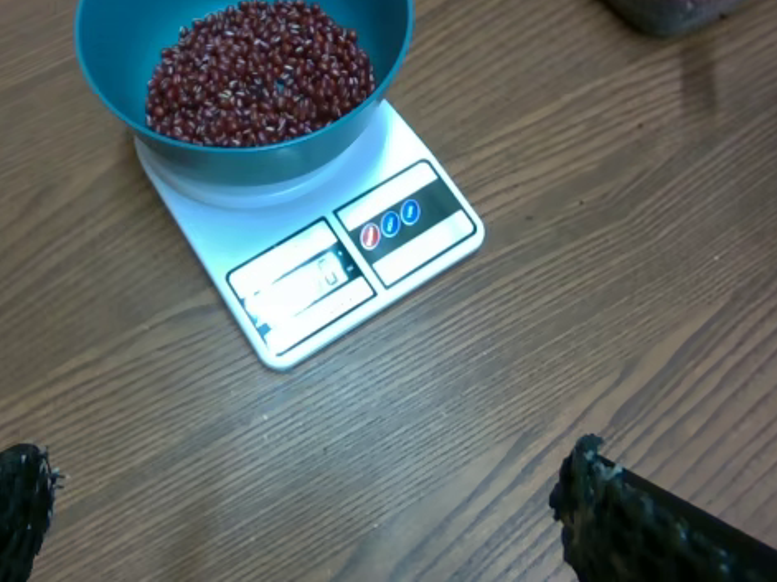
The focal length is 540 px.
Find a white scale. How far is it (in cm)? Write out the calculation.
Position in the image: (319, 244)
Opposite edges: (202, 262), (412, 131)
Size in the image = sqrt((412 - 202)**2 + (262 - 131)**2) = 248 px
Physical size ~ 15.1 cm
Depth = focal length * physical size / size in the image = 540 * 15.1 / 248 = 32.9 cm
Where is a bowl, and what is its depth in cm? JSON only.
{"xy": [129, 18], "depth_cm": 29.5}
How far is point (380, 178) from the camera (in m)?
0.321
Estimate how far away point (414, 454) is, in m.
0.288
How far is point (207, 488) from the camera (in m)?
0.283
